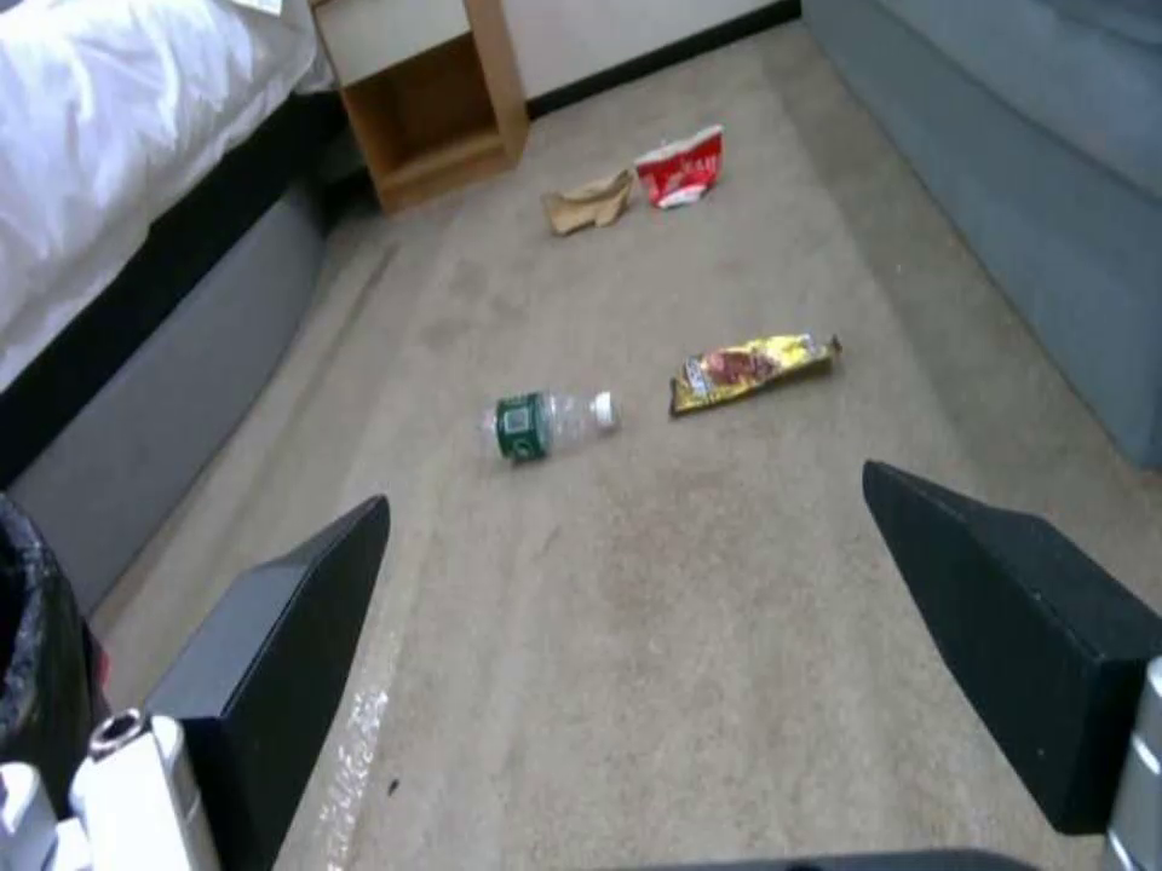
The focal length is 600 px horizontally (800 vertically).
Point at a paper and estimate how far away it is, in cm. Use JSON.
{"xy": [591, 201], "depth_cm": 119.7}
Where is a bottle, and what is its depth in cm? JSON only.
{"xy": [551, 425], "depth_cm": 76.4}
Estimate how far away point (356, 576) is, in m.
0.11
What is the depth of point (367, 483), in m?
0.87
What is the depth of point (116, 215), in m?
0.90
